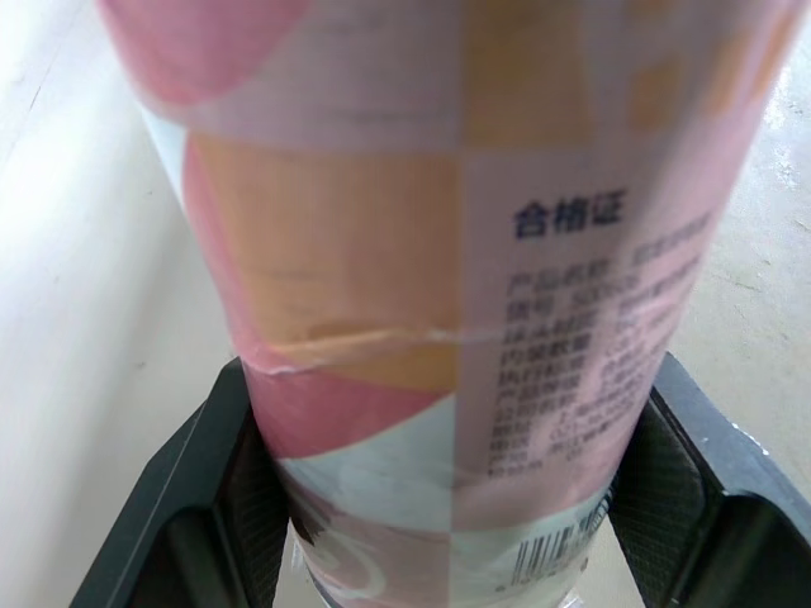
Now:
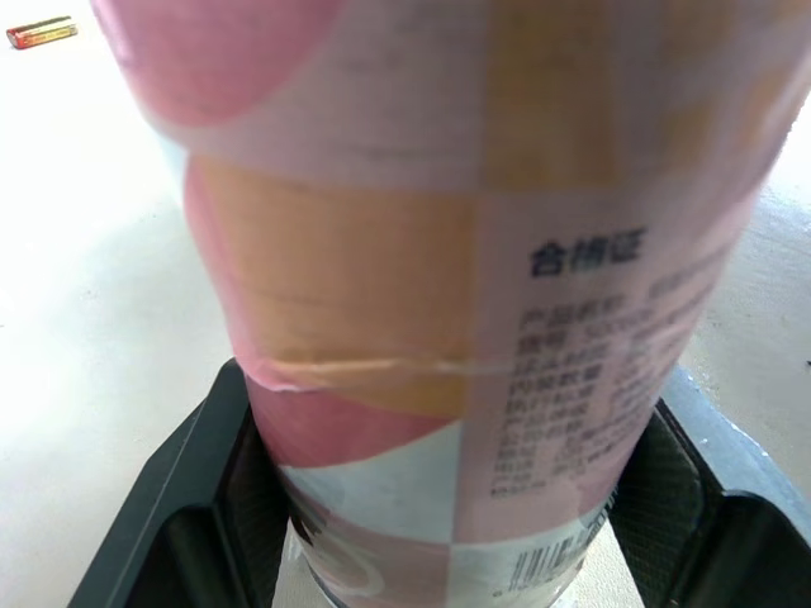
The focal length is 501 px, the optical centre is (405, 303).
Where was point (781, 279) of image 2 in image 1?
out of view
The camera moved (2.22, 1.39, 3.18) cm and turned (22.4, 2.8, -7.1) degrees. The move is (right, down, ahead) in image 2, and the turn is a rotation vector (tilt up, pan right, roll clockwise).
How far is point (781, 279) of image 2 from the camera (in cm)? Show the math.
Same point in image 1: out of view, so can't triangulate
Estimated depth ≈ 15.6 cm
